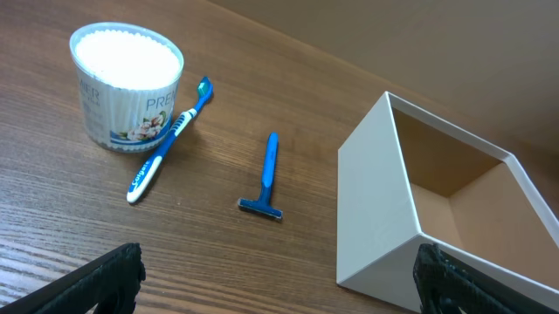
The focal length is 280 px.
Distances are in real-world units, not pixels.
Length of the straight line joining pixel (79, 162) and pixel (534, 157)? A rough figure will do. Don't use digits.

ninety-one centimetres

Measure the straight-line distance from pixel (475, 24) to pixel (140, 186). A rough figure will do. Don't use digits.

sixty-four centimetres

Which is closer: pixel (475, 24), pixel (140, 186)?

pixel (140, 186)

Which lies at a shorter distance from the camera: pixel (534, 157) or pixel (31, 115)?

pixel (31, 115)

How much is the distance from pixel (316, 42) to pixel (31, 115)? A rough figure will do. Don't use digits.

forty-eight centimetres

How far away from the viewer does pixel (264, 205) sit? A rough figure will do. Don't use digits.

twenty-seven centimetres

